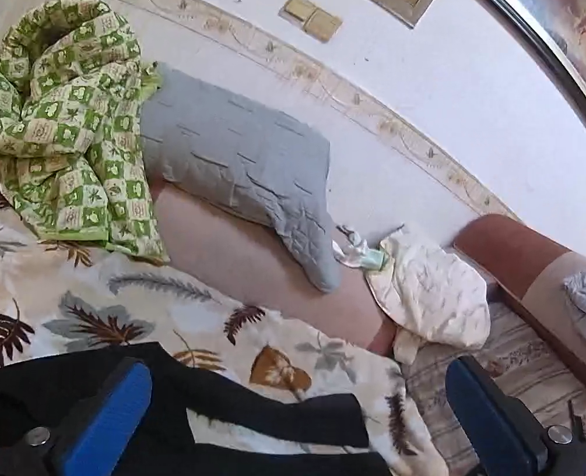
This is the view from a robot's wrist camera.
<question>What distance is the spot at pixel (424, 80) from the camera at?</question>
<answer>104.6 centimeters.</answer>
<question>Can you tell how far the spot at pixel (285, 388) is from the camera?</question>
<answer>58.0 centimeters.</answer>
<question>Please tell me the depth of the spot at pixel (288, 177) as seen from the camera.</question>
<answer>79.4 centimeters.</answer>
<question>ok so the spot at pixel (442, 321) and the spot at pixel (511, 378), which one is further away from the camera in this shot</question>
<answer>The spot at pixel (442, 321).</answer>
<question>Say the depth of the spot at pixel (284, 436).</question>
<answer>46.8 centimeters.</answer>
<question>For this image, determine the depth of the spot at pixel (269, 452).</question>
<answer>42.5 centimeters.</answer>
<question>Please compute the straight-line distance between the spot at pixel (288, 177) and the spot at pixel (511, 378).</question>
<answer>68.0 centimeters.</answer>
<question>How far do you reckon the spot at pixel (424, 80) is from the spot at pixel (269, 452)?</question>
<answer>112.4 centimeters.</answer>
